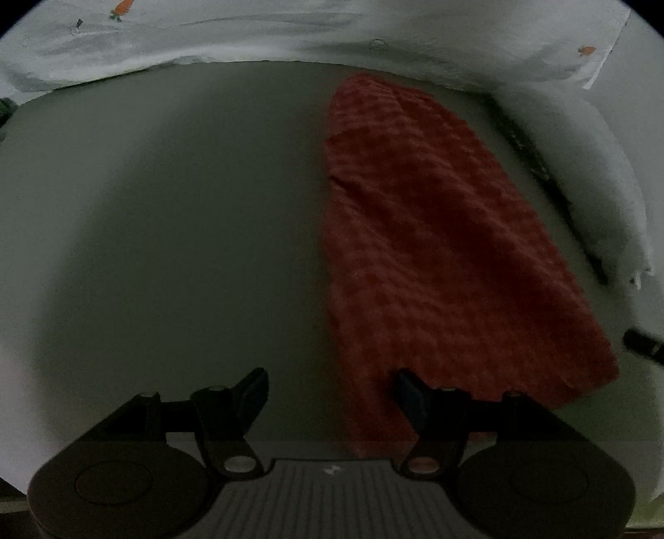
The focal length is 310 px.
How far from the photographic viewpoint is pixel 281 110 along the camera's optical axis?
1.018 feet

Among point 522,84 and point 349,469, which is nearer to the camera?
point 349,469

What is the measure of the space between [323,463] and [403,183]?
0.200 m

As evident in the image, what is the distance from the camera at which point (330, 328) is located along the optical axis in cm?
19.1

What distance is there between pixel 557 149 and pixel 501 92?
0.152m

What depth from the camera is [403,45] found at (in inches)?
14.70

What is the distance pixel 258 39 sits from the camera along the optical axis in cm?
36.5

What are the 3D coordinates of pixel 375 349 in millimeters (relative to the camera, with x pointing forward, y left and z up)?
(158, -23, -28)

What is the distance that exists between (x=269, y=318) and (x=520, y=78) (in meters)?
0.590

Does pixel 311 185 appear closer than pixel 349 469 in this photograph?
No

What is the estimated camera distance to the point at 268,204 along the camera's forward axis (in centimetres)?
23.7

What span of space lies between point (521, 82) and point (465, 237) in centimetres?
41.3

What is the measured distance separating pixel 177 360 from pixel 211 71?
45.0 centimetres

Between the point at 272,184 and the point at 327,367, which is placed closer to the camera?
the point at 327,367

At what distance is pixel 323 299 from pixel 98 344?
0.161 m

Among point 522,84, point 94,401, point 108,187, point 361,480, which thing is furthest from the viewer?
point 522,84

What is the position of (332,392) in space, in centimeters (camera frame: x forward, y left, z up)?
(17.3, -0.1, -5.6)

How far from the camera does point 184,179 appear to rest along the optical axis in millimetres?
243

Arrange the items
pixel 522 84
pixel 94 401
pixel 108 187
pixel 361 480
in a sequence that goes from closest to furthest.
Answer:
pixel 361 480, pixel 94 401, pixel 108 187, pixel 522 84

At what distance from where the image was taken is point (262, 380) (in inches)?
4.94

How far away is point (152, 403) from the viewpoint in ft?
0.277

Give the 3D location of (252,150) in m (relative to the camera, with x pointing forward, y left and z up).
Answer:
(0.268, 0.075, 0.139)

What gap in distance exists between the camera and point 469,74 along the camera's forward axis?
1.317 ft
